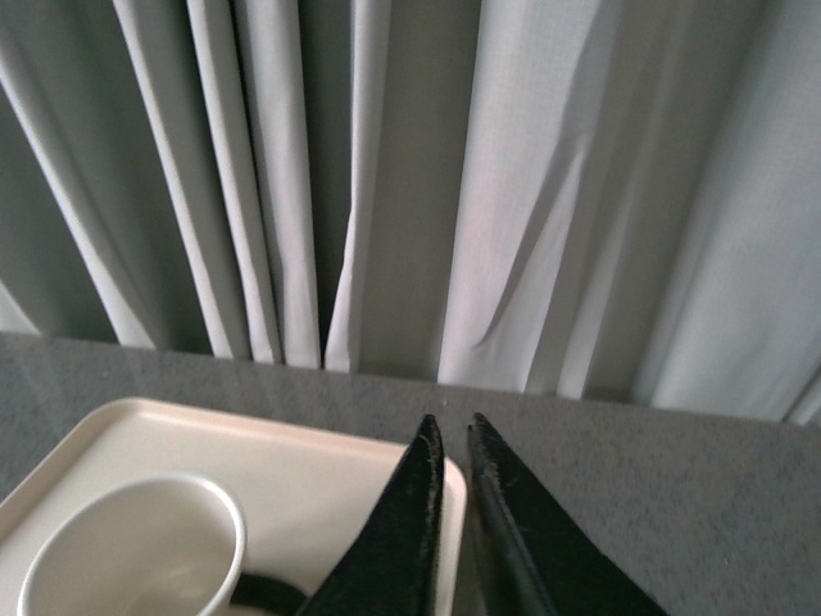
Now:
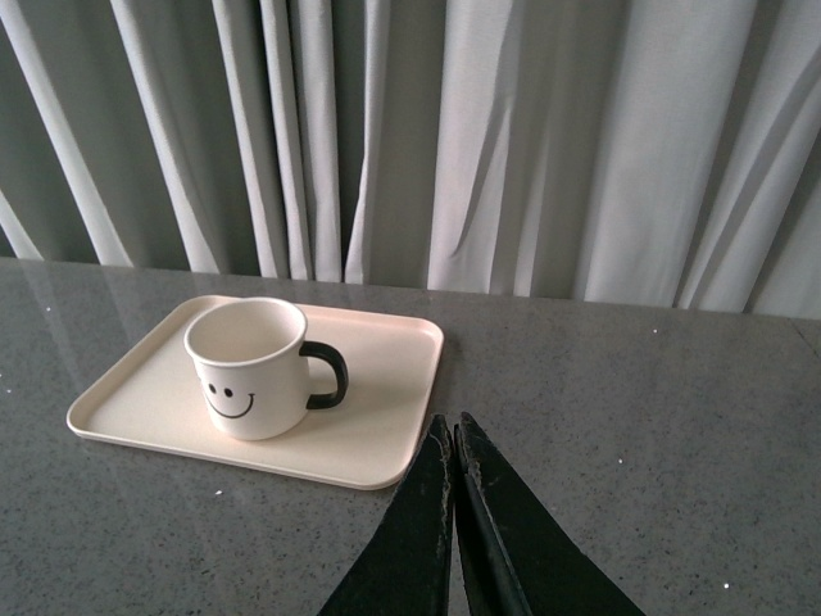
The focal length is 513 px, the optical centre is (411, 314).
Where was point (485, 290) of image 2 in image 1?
[519, 388]
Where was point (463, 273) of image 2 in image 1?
[490, 368]
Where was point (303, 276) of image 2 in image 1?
[268, 358]
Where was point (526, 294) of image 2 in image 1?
[576, 396]
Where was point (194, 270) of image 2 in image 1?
[123, 344]
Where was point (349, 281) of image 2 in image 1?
[331, 368]
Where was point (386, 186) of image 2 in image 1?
[383, 249]
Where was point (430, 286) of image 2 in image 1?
[442, 379]
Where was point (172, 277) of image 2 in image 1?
[89, 356]
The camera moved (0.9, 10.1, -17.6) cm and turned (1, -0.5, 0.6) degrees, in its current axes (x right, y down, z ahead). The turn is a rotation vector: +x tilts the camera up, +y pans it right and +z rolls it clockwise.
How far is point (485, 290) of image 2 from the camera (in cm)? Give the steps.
In image 1: (519, 388)
Lens distortion: small
Corrected for the turn = (519, 388) rotated by (-1, 0.5, -0.6) degrees = (525, 396)
Shift in y = 396 - 290 = 106 px
Pixels from centre = 396 - 314 = 82 px
Depth = (focal length × move down - pixels from centre × move ahead) / shift = (513 × 10.1 - 82 × (-17.6)) / 106 = (5181.3 - (-1443.2)) / 106 = 6624.5 / 106 = 62.5 cm
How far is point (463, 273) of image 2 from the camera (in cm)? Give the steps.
In image 1: (490, 368)
Lens distortion: small
Corrected for the turn = (490, 368) rotated by (-1, 0.5, -0.6) degrees = (495, 376)
Shift in y = 376 - 273 = 103 px
Pixels from centre = 376 - 314 = 62 px
Depth = (focal length × move down - pixels from centre × move ahead) / shift = (513 × 10.1 - 62 × (-17.6)) / 103 = (5181.3 - (-1091.2)) / 103 = 6272.5 / 103 = 60.9 cm
